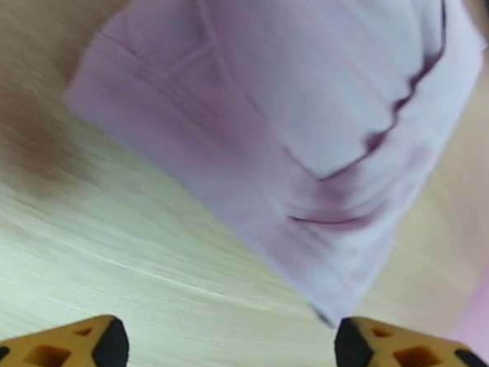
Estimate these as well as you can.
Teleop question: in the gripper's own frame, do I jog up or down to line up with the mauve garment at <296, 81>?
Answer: Up
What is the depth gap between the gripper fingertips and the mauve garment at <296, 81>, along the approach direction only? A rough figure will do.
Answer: 3 inches
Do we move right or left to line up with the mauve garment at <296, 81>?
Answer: Right
